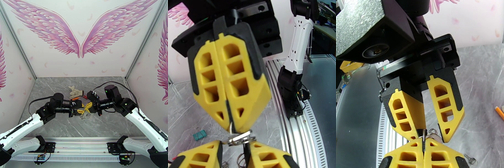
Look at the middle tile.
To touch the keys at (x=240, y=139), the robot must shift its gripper 0 centimetres to the right, 2 centimetres up and 1 centimetre back.
